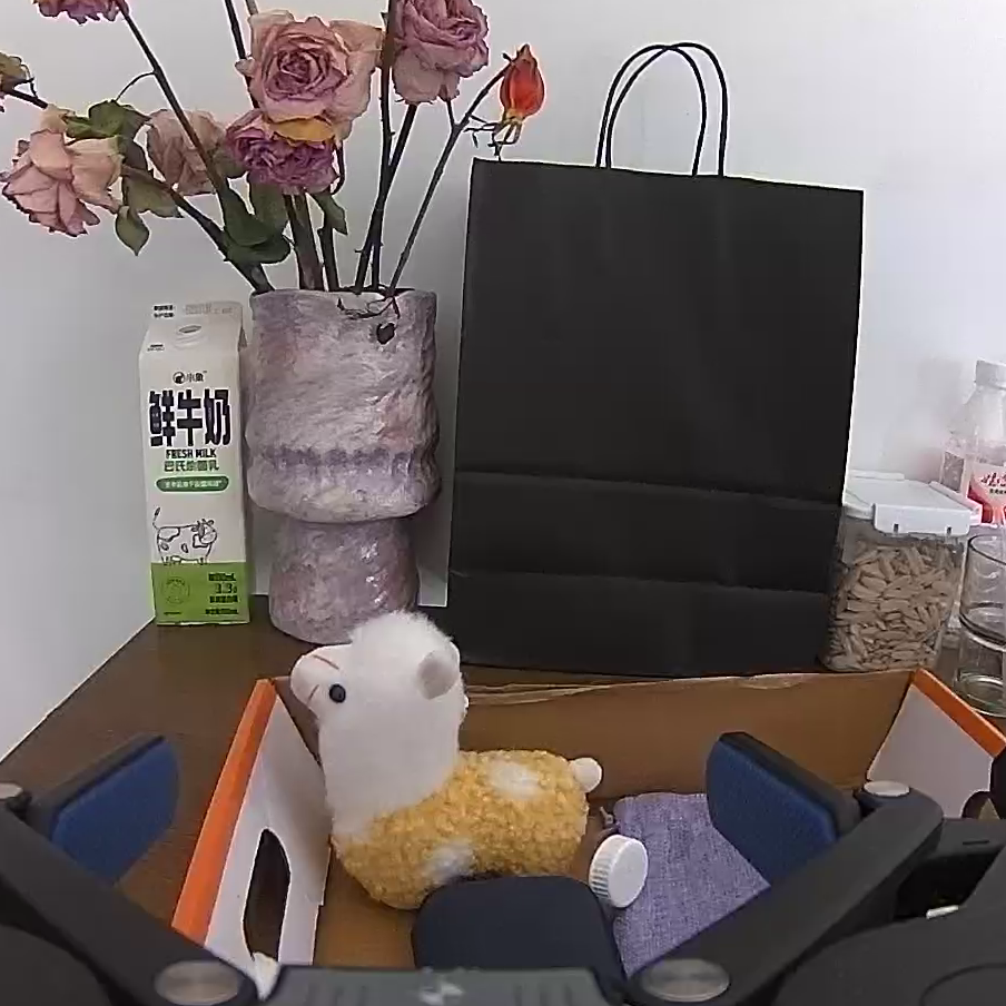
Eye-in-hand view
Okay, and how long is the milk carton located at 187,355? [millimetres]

232 millimetres

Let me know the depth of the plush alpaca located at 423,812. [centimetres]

30 centimetres

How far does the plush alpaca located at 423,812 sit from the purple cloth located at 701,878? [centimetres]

12 centimetres

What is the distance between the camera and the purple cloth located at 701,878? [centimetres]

31 centimetres

